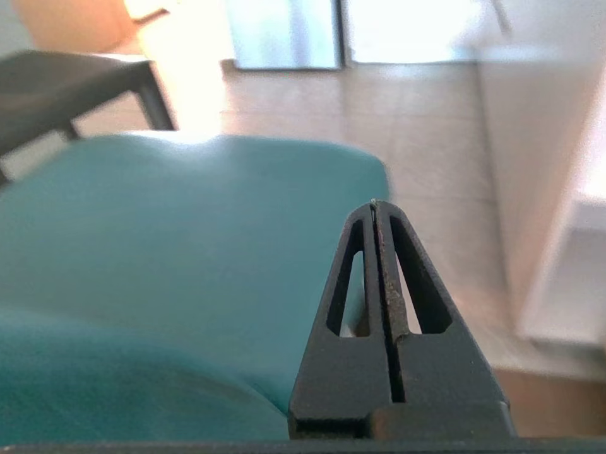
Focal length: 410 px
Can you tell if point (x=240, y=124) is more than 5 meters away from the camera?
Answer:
No.
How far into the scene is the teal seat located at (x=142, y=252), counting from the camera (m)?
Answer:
0.353 meters or so.
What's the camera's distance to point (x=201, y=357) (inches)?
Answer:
Estimated at 10.7 inches.
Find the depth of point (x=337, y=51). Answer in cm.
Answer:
Approximately 223.1 centimeters.
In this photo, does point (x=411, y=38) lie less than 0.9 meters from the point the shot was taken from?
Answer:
No.
